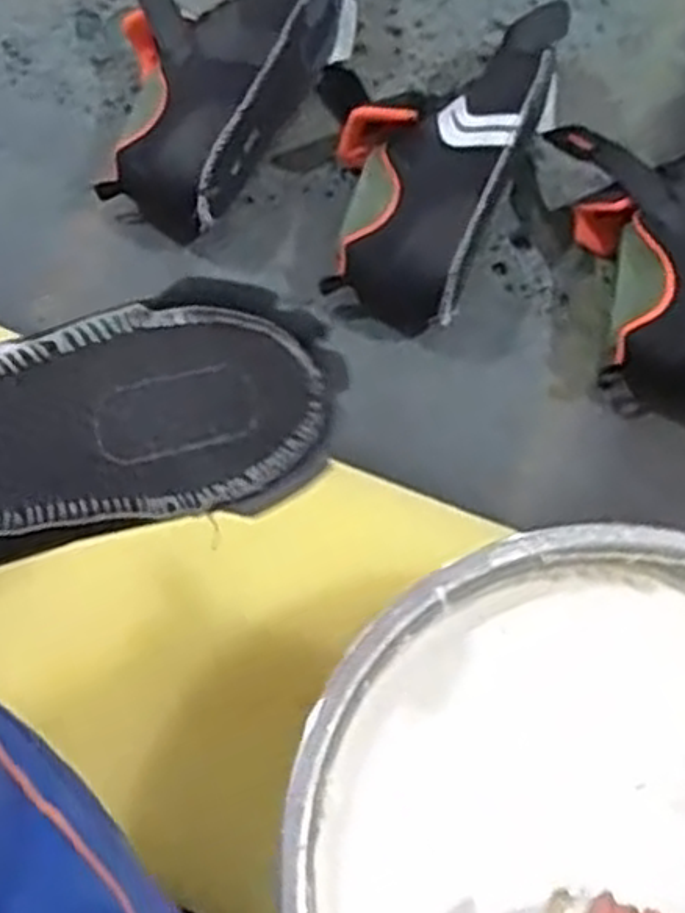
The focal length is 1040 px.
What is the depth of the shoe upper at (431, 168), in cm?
74.9
